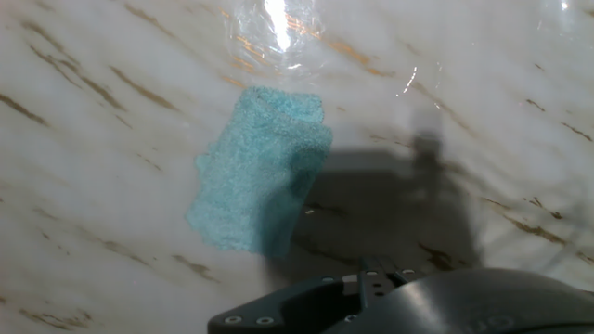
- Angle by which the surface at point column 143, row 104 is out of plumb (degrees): 90
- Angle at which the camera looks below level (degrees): 78
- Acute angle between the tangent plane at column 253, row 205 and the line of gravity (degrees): 71
